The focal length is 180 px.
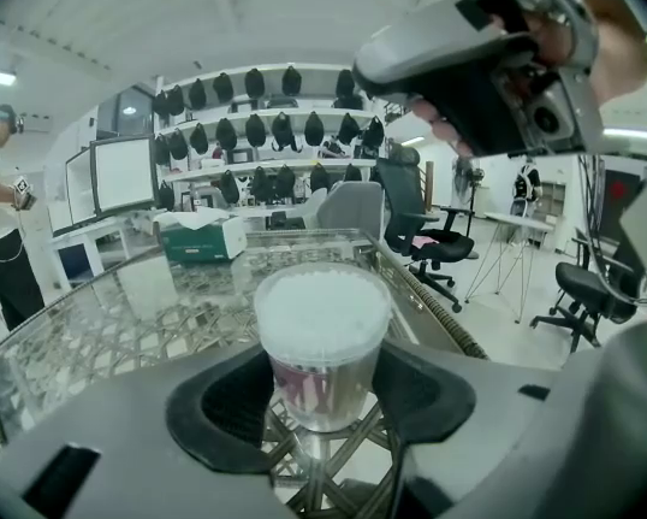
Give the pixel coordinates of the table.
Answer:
(136,316)

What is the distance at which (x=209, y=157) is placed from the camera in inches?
47.45

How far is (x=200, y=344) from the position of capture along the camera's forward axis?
0.154 m

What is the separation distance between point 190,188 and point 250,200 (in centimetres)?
61.8

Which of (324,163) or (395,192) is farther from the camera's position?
(324,163)

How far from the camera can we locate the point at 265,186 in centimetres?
130.9

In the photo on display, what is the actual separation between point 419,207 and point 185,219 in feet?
4.551

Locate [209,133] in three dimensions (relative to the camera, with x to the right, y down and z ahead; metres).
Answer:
(-0.965, -1.074, 1.195)

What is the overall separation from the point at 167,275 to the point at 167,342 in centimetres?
21.0

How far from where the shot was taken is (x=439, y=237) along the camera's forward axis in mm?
1225

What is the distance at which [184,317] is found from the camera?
19.0 centimetres

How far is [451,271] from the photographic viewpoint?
5.365ft

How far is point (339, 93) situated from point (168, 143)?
1450mm

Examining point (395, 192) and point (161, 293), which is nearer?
point (161, 293)

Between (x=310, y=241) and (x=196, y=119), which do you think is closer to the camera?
(x=310, y=241)

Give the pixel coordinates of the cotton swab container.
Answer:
[324,364]

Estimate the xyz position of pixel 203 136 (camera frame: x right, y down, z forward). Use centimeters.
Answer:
(-92.1, -94.5, 107.8)

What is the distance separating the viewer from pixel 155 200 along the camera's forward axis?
2.731ft

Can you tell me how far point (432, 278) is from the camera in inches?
50.06

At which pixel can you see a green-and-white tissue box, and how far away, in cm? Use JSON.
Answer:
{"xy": [201, 239], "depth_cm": 30.3}
